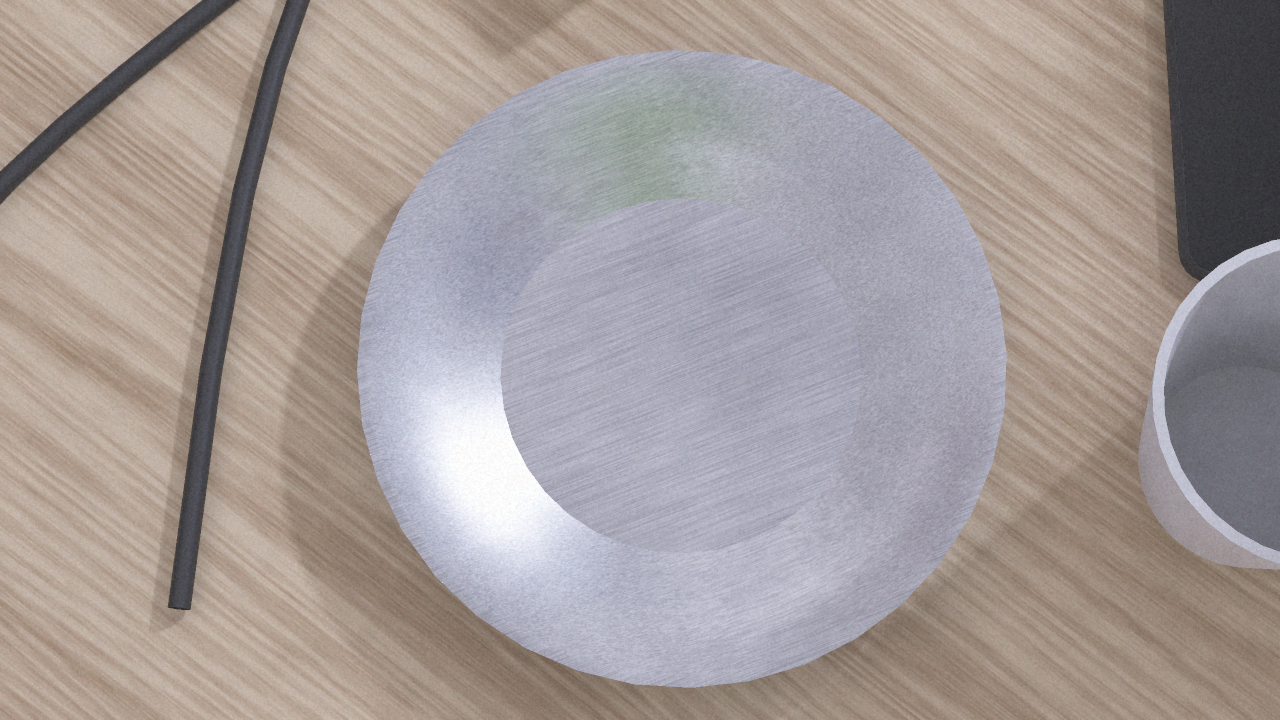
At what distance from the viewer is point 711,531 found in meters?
0.818

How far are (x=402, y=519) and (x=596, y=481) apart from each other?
2.33 inches

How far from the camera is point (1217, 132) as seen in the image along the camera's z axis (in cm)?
83.7

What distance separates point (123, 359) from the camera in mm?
832

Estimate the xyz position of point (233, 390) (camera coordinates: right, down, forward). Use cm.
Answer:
(-12.0, 0.9, 83.0)

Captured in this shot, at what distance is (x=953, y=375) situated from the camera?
0.814 meters

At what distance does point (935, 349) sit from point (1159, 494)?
0.265ft

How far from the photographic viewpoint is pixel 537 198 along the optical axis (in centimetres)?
83.1

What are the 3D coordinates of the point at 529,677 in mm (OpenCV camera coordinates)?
(-32, 92, 814)

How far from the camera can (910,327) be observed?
823mm

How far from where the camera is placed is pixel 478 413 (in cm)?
82.2

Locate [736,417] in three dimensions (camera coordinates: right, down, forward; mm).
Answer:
(28, 17, 824)

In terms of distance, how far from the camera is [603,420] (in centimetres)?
82.4

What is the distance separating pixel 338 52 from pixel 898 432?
20.4 centimetres

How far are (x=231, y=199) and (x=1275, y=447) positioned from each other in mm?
316

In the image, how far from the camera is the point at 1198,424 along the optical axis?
82.4 cm

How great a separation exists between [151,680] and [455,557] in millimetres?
97

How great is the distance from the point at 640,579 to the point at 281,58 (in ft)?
0.624
